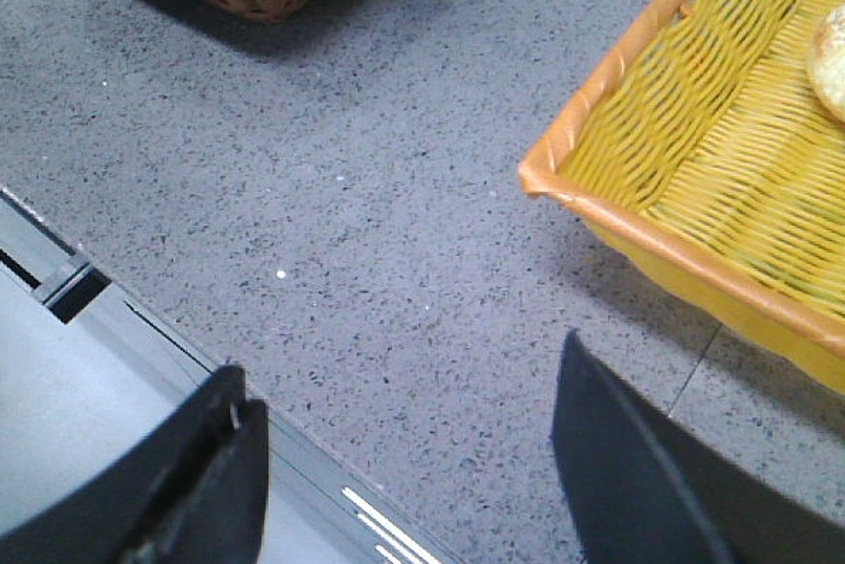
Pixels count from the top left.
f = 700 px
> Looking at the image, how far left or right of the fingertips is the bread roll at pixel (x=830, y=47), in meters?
right: 0.204
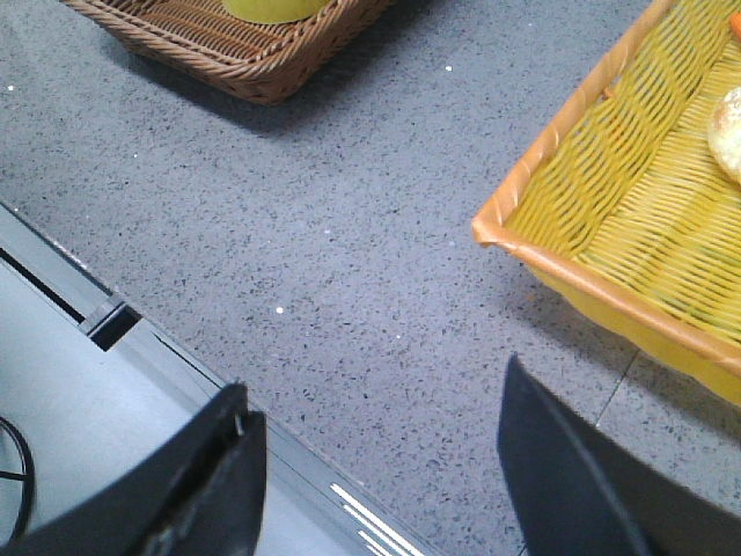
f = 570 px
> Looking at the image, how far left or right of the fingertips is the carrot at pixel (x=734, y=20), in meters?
right: 0.261
